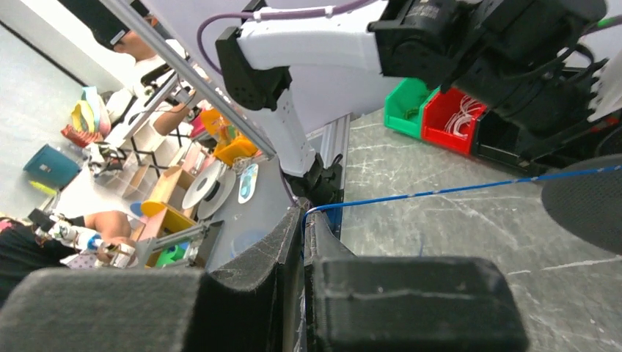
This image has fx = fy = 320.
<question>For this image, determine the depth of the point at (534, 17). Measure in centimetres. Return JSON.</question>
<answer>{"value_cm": 24.3}</answer>
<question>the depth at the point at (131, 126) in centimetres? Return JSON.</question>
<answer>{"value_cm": 97.6}</answer>
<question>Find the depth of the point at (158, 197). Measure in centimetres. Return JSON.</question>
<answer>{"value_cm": 240.9}</answer>
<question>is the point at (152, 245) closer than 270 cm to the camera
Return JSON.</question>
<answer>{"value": true}</answer>
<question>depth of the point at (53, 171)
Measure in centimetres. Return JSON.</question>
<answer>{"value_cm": 238.2}</answer>
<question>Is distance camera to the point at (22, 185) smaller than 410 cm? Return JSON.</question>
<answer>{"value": true}</answer>
